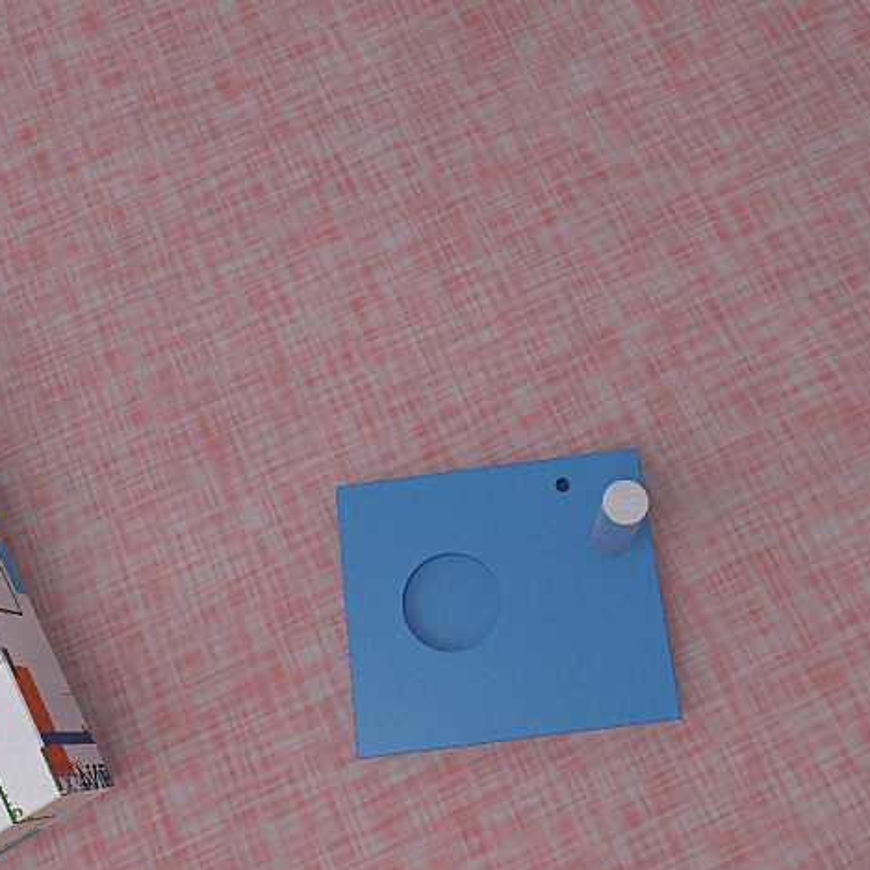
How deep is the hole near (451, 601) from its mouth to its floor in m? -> ~0.006 metres.
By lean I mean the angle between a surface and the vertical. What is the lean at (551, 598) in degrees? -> ~90 degrees.
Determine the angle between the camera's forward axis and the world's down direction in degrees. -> ~17 degrees.
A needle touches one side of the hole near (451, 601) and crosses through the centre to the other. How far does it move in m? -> ~0.033 metres.
